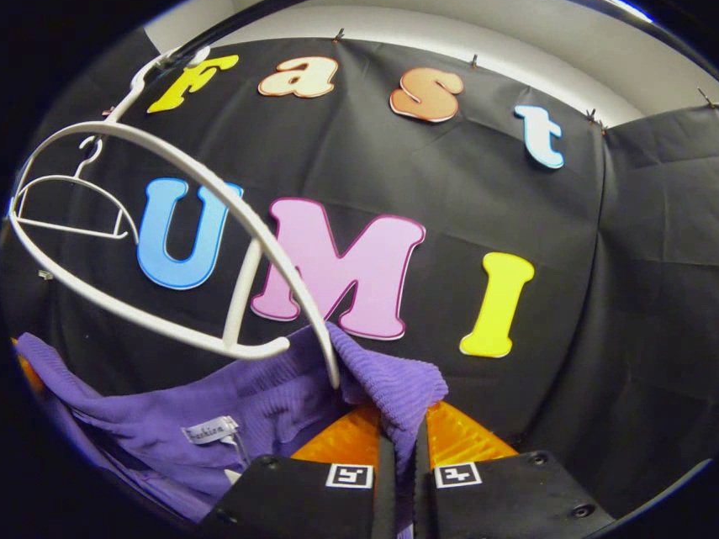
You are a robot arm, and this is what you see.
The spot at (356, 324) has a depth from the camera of 20.4 inches.
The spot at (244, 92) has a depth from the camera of 20.9 inches.
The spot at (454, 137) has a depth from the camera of 21.8 inches.
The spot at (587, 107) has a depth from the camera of 24.0 inches.
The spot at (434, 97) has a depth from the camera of 21.8 inches.
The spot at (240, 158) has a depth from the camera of 21.0 inches.
